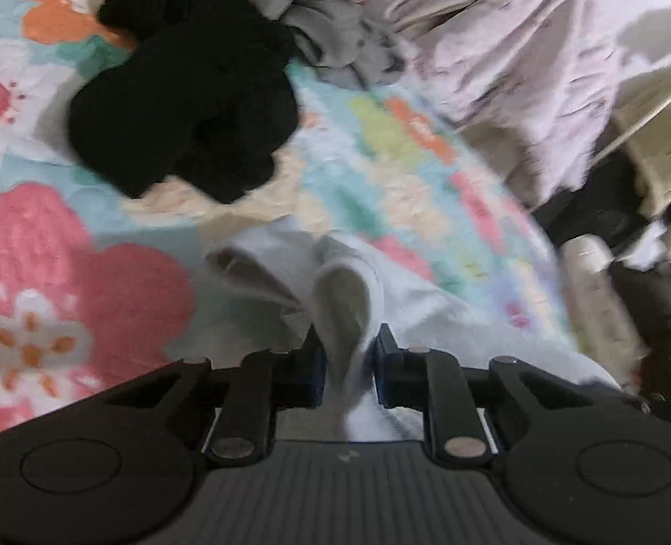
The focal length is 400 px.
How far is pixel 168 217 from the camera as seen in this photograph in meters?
0.208

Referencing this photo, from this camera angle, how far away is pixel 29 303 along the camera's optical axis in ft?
0.428

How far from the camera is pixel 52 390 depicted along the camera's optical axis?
123mm

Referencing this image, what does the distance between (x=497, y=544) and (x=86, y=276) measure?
18.1cm

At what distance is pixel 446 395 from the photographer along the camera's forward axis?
3.11 inches

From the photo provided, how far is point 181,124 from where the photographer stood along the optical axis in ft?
0.658

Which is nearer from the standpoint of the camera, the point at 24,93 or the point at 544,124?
the point at 24,93

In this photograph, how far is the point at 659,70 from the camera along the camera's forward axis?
103.9 cm

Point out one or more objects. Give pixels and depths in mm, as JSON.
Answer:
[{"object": "black garment", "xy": [182, 114], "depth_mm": 200}]

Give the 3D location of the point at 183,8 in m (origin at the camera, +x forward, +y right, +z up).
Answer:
(0.271, -0.134, 0.225)

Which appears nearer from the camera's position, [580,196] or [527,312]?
[527,312]

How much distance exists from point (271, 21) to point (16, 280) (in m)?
0.303

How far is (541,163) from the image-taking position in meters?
0.989

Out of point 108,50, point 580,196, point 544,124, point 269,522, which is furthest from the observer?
point 580,196

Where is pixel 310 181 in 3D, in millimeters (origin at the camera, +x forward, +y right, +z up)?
(330, -21, 77)

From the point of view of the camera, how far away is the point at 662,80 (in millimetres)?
1011

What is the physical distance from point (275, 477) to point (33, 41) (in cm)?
30.6

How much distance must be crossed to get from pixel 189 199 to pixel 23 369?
141mm
